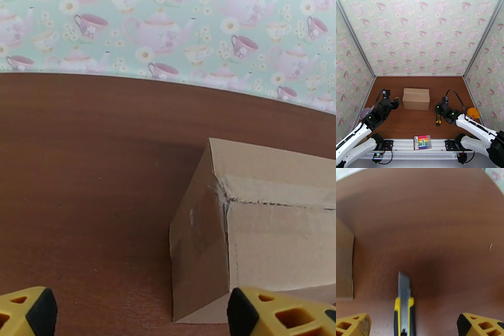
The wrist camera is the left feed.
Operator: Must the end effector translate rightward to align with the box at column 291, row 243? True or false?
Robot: true
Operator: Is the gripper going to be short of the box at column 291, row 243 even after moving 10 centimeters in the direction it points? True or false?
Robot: false
